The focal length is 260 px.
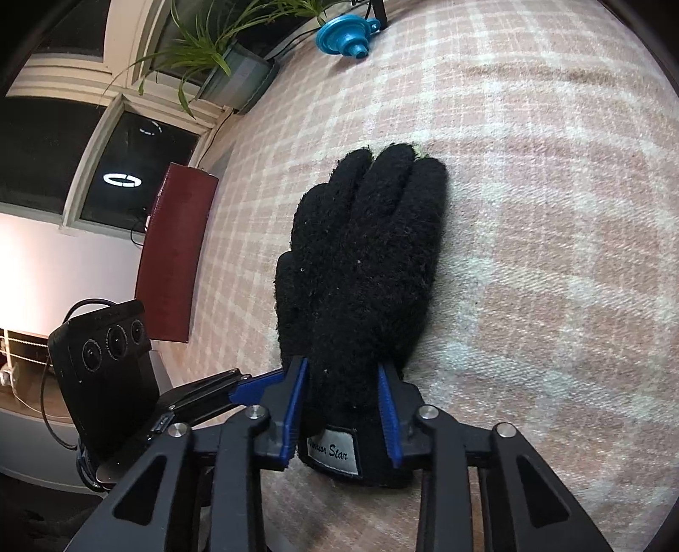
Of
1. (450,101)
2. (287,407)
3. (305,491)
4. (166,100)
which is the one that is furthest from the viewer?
(166,100)

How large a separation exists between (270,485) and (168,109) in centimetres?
90.3

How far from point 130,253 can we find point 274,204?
1.972 feet

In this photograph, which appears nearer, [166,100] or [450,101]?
[450,101]

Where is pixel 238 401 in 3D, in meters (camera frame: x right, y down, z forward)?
(-0.066, 0.069, 0.151)

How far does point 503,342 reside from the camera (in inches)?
3.60

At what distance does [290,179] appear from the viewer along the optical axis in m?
0.226

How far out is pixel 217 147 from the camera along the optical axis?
50.7 cm

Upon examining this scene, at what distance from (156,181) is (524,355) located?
0.883m

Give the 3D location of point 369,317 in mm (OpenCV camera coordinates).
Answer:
(13, 10, 113)

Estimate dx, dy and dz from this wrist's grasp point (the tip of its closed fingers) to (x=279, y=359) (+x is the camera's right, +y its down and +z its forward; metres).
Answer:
(-0.049, 0.015, 0.068)

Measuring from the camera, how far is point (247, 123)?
38.3 cm

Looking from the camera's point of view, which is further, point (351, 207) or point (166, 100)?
point (166, 100)

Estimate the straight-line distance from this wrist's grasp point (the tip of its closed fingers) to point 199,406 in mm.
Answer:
93

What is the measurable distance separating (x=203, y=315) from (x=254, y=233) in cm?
16.8

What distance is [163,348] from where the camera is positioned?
58.4cm

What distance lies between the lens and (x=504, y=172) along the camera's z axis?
9.7cm

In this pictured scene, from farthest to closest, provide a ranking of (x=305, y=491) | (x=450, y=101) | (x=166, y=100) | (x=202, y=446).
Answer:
(x=166, y=100) > (x=305, y=491) > (x=450, y=101) > (x=202, y=446)

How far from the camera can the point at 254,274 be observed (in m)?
0.242

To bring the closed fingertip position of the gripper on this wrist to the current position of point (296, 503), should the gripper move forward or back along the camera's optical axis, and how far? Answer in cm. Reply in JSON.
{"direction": "forward", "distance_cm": 2.8}

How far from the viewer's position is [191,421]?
4.76 inches

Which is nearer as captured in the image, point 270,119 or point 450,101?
point 450,101

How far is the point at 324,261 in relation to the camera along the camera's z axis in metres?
0.142

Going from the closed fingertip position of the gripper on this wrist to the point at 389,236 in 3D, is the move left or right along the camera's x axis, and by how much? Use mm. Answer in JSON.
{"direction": "right", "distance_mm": 21}

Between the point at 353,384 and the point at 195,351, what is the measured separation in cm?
34.0

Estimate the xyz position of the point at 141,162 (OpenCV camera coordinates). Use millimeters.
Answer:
(-590, -392, 537)

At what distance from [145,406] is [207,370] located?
0.236 m
